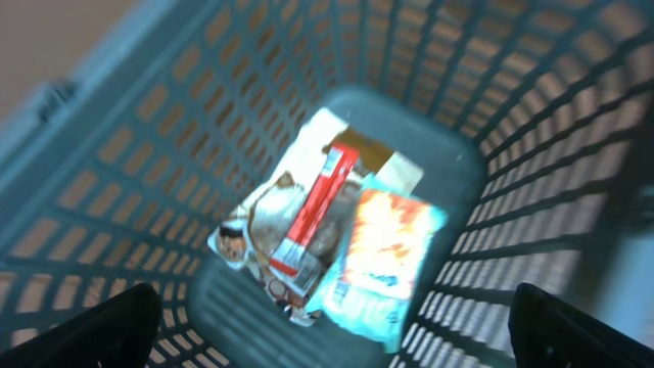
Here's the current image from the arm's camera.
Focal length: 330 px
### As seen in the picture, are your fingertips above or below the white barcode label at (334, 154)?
below

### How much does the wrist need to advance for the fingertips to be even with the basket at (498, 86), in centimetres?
25.5 cm

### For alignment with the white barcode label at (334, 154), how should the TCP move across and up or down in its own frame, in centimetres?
0.8 cm to the right / 6.8 cm down

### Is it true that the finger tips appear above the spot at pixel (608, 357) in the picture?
yes

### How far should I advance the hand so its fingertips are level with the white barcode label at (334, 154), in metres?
0.294 m

